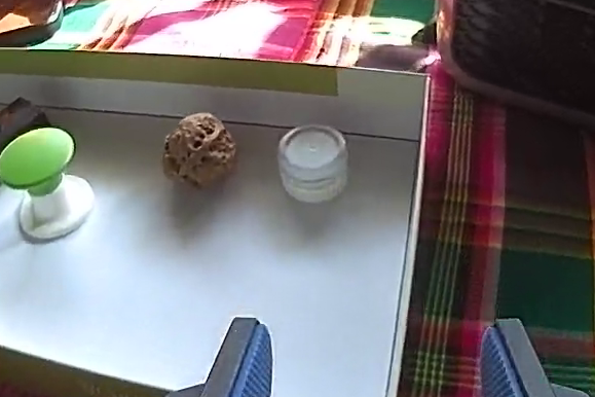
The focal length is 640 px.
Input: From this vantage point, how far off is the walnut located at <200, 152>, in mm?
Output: 230 millimetres
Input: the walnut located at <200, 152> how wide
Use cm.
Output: 2.7 centimetres
